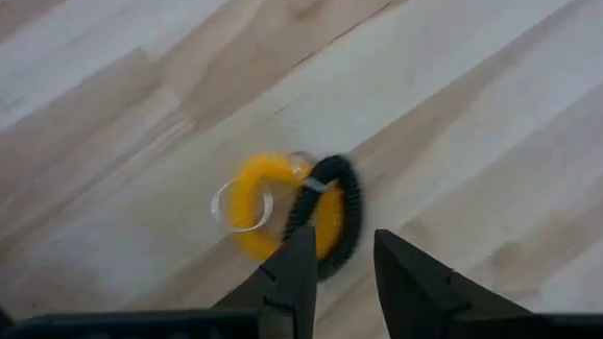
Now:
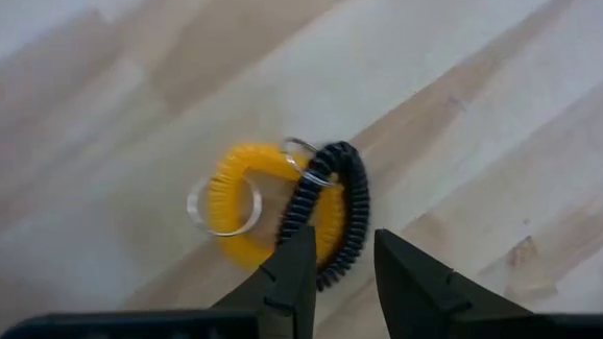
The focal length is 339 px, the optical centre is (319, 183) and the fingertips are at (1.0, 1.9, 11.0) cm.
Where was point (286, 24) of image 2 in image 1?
[295, 55]
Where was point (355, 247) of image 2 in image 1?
[351, 245]
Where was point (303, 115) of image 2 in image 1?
[308, 131]
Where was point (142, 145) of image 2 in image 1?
[174, 157]
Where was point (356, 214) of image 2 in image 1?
[351, 216]
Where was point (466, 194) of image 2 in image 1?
[453, 200]
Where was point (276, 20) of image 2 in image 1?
[287, 52]
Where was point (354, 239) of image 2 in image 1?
[350, 237]
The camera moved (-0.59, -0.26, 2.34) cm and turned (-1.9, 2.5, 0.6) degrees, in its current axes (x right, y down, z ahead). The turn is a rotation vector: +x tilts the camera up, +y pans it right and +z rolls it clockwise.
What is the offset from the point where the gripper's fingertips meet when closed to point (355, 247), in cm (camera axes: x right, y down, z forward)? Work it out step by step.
In image 1: (351, 245)
Lens distortion: small
With the camera's turn undone = (351, 245) rotated by (1.9, -2.5, -0.6) degrees = (337, 233)
Disparity in x = 337 − 355 = -18 px
Pixels from centre = 337 − 319 = 18 px
Depth = (focal length × move right − pixels from centre × move ahead) ÷ disparity = (339 × (-0.59) − 18 × 2.34) ÷ (-18) = (-200.01 − 42.12) ÷ (-18) = -242.13 ÷ (-18) = 13.5 cm
Right of the camera = (x − centre x) × depth ÷ focal length = (355 − 319) × 13.5 ÷ 339 = 1.4 cm
Down from the camera = (y − centre y) × depth ÷ focal length = (247 − 183) × 13.5 ÷ 339 = 2.5 cm
Offset = (right, down, depth) − fingertips = (1.4, 2.5, 13.5) − (1.0, 1.9, 11.0) = (0.4, 0.6, 2.5) cm
Would closing now pinch that exact spot? no
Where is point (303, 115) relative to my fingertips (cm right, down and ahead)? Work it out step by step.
In image 1: (308, 131)
Lens distortion: small
With the camera's turn undone = (308, 131) rotated by (1.9, -2.5, -0.6) degrees = (292, 119)
Disparity in x = 292 − 303 = -11 px
Pixels from centre = 292 − 319 = -27 px
Depth = (focal length × move right − pixels from centre × move ahead) ÷ disparity = (339 × (-0.59) − (-27) × 2.34) ÷ (-11) = (-200.01 − (-63.18)) ÷ (-11) = -136.83 ÷ (-11) = 12.4 cm
Right of the camera = (x − centre x) × depth ÷ focal length = (303 − 319) × 12.4 ÷ 339 = -0.6 cm
Down from the camera = (y − centre y) × depth ÷ focal length = (115 − 183) × 12.4 ÷ 339 = -2.5 cm
Offset = (right, down, depth) − fingertips = (-0.6, -2.5, 12.4) − (1.0, 1.9, 11.0) = (-1.6, -4.4, 1.4) cm
Would closing now pinch that exact spot? no
